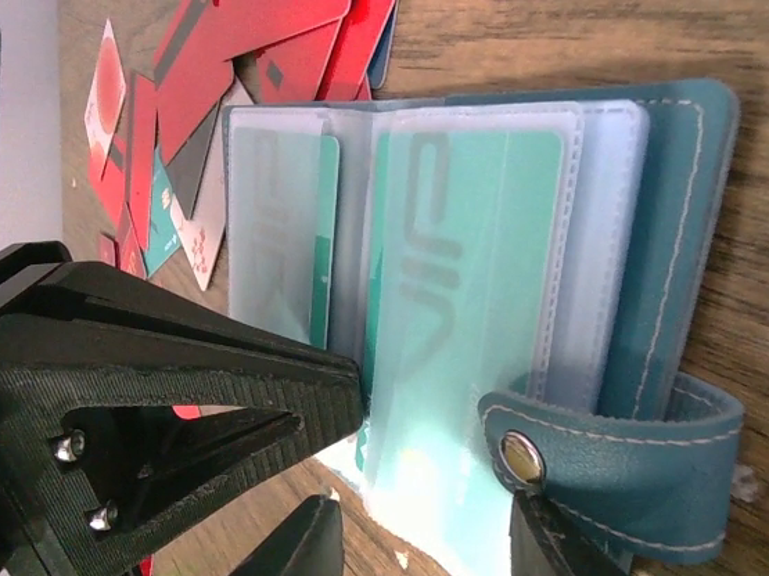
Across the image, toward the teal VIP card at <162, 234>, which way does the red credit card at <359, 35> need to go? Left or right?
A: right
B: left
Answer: B
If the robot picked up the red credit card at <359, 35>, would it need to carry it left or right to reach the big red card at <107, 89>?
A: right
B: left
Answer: B
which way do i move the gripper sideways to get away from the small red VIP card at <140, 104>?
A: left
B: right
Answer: B
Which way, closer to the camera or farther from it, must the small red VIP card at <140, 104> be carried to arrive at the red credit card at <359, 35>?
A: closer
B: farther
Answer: A
